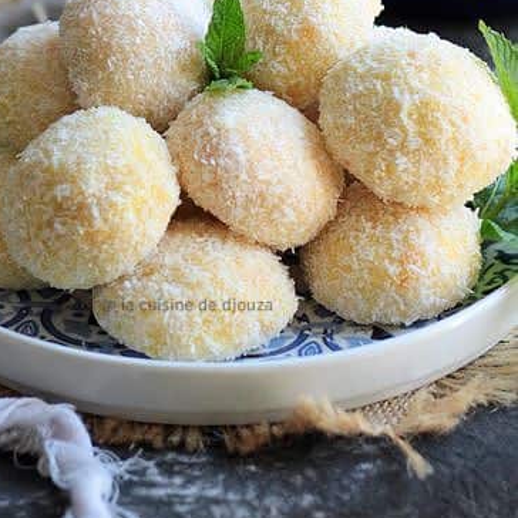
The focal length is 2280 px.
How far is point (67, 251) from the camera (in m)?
0.502
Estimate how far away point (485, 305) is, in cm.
51.5
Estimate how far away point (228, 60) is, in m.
0.527
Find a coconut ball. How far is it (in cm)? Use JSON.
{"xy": [198, 296], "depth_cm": 50.2}
